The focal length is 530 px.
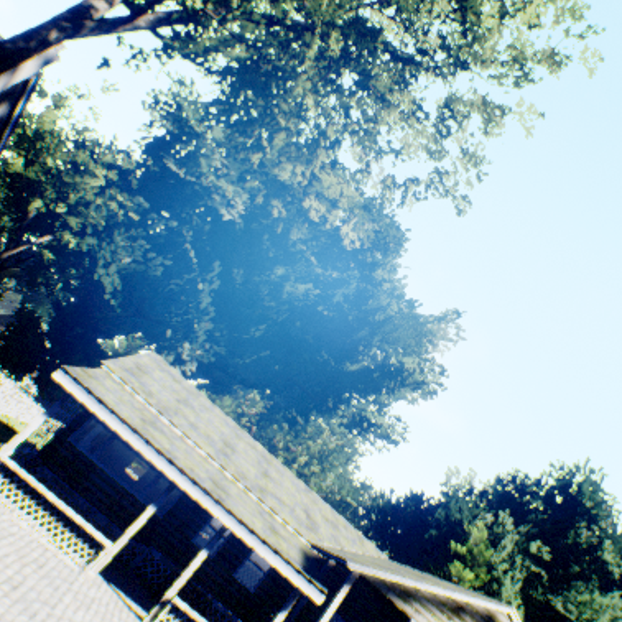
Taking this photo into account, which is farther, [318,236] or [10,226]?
[10,226]

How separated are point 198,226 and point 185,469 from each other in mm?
31895

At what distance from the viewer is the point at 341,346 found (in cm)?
5622

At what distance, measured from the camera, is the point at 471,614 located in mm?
17067

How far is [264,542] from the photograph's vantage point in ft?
53.0

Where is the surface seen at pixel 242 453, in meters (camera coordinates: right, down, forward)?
(-2.71, 6.05, 23.33)

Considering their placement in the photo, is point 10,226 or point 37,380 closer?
point 37,380

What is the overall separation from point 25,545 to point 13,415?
24970 millimetres

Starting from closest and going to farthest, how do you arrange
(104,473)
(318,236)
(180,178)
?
(104,473), (180,178), (318,236)

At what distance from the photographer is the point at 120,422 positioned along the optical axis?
16195 millimetres

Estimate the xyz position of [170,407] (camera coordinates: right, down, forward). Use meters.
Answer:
(-5.17, 3.66, 21.36)

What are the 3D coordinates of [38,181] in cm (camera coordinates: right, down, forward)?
(-1847, -905, 3996)

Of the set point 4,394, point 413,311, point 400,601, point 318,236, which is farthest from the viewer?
point 413,311

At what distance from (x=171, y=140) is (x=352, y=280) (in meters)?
18.5

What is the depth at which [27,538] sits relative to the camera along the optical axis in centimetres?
1465

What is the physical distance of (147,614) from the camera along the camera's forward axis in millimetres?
16667

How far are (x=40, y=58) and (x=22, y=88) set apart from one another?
2.16 metres

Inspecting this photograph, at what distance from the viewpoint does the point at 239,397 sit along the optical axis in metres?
83.0

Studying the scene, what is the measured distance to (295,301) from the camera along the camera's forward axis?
1865 inches

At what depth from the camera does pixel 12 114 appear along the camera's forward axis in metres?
25.0

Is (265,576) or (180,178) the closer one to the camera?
(265,576)

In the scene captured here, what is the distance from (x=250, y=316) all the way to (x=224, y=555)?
101ft

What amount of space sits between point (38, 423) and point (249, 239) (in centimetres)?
3286
